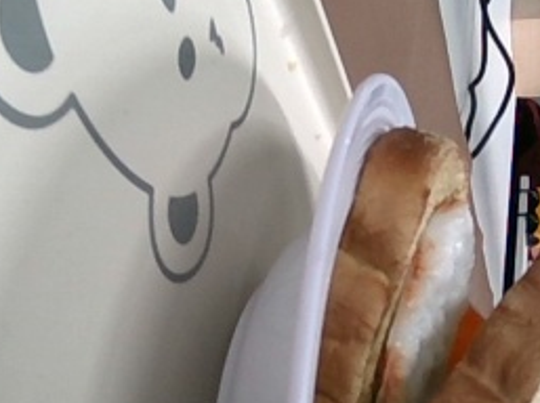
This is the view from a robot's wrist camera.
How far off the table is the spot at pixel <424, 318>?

approx. 2.4 inches

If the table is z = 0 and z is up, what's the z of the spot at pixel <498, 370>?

approx. 3.1 inches

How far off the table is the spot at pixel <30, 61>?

approx. 0.0 inches

